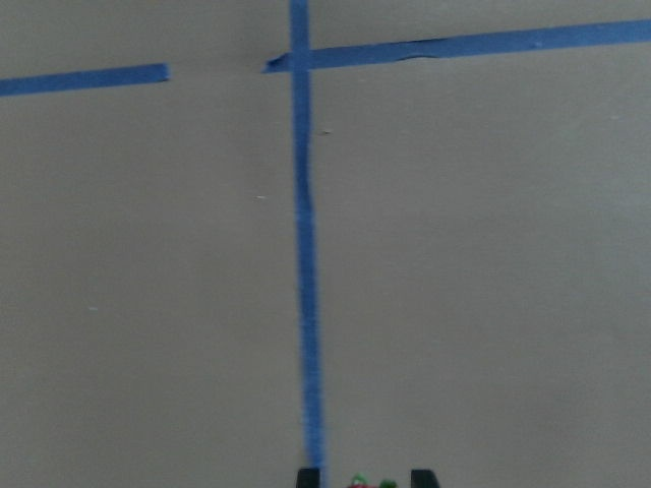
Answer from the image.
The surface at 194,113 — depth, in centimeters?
Maybe 24.5 cm.
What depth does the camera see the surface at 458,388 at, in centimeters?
Roughly 21.9 cm from the viewpoint.
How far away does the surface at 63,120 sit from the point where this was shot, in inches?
Around 10.2 in.
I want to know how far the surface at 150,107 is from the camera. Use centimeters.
Depth: 24.9 cm.
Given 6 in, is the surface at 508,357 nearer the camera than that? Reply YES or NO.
NO.
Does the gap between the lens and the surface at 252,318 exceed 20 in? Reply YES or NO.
NO.
